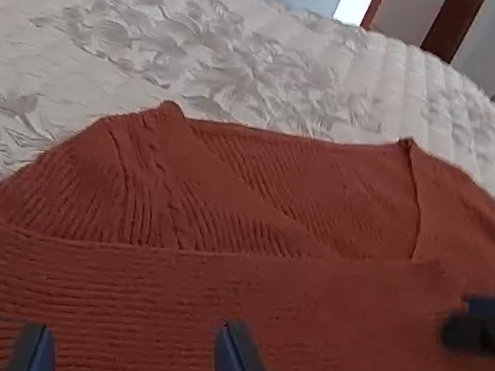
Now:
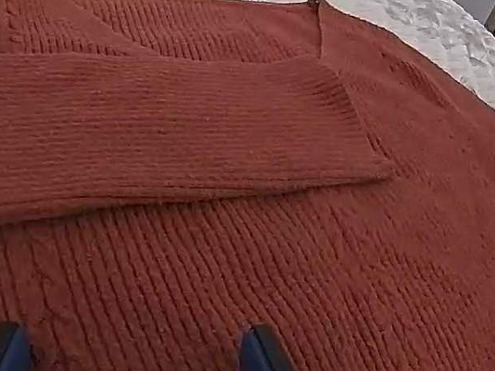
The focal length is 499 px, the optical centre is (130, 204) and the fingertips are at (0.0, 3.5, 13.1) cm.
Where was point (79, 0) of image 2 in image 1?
[214, 147]
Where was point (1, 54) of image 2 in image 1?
[171, 240]
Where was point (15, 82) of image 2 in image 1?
[196, 291]
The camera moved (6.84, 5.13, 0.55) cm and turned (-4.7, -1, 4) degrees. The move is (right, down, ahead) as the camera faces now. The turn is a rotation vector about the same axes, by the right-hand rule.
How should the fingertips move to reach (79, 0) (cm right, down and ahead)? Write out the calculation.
Match in image 1: (214, 147)
Lens distortion: large, but it has little effect on this depth
Corrected for the turn = (214, 147) rotated by (4.7, 1, -4) degrees = (218, 99)
Parallax in x = 218 - 79 = 139 px
Pixels from centre = 218 - 130 = 88 px
Depth = (focal length * move right - pixels from centre * move ahead) / parallax = (499 * 6.84 - 88 * 0.55) / 139 = (3413.16 - 48.4) / 139 = 3364.76 / 139 = 24.2 cm
Right of the camera: about -2.6 cm
Down from the camera: about -10.6 cm
From the fingertips = (right, down, depth) - fingertips = (-2.6, -10.6, 24.2) - (0.0, 3.5, 13.1) = (-2.6, -14.1, 11.1) cm
Between the fingers? no
